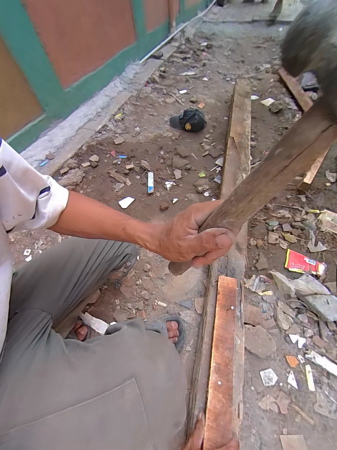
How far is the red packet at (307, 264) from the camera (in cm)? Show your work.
Opposite edges: (285, 258), (323, 273)
Real size ≈ 15.7 cm
Apparent size = √((323 - 285)² + (273 - 258)²) = 41 px
Focal length ≈ 180 px
Distance = focal length × real size / apparent size = 180 × 15.7 / 41 = 68.9 cm
